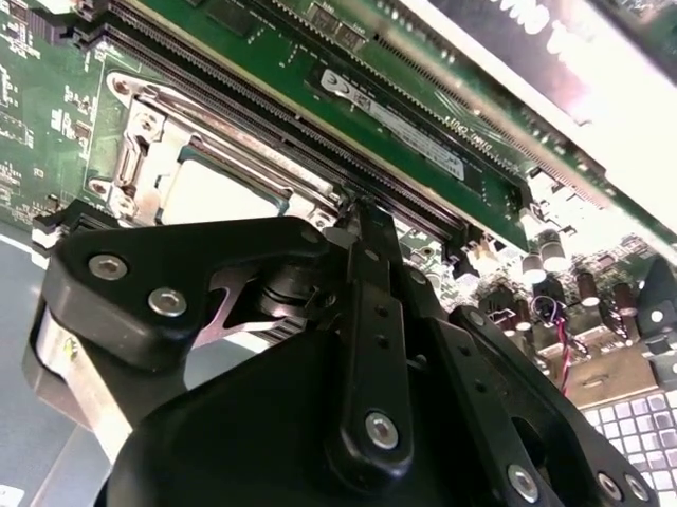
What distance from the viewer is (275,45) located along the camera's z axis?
104 mm

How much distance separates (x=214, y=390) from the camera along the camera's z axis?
0.218 feet

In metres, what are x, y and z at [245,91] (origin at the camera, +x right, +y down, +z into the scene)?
(-0.028, -0.049, 0.129)

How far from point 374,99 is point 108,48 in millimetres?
86

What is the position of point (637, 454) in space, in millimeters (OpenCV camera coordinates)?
(108, 74, 149)

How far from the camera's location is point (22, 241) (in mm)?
211

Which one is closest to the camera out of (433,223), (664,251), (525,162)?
(664,251)

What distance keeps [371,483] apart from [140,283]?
5.1 centimetres

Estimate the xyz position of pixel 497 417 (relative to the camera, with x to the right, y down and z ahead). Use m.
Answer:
(0.030, 0.031, 0.077)

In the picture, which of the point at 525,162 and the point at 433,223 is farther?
the point at 433,223

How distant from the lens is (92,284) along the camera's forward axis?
0.231 feet

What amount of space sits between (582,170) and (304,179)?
0.357ft

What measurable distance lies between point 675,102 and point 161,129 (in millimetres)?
140

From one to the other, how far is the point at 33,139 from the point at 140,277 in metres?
0.13

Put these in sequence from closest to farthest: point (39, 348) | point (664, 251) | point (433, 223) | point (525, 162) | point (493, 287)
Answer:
point (664, 251), point (39, 348), point (525, 162), point (433, 223), point (493, 287)

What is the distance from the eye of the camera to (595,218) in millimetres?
146

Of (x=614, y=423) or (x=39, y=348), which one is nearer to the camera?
(x=39, y=348)

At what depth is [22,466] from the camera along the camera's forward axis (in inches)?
6.66

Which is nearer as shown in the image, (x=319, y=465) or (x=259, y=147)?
(x=319, y=465)

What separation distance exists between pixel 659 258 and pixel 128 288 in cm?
17.6

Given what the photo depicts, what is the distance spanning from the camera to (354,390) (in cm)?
6.9

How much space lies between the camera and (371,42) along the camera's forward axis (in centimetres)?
11.5

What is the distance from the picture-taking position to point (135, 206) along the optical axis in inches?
6.88
